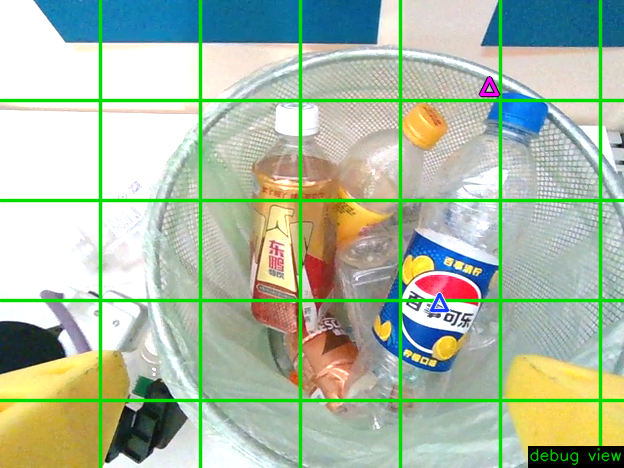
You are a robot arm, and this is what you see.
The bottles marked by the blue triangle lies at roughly 9 inches from the camera.
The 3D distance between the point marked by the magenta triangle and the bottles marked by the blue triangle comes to 6 inches.
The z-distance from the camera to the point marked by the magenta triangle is 10 inches.
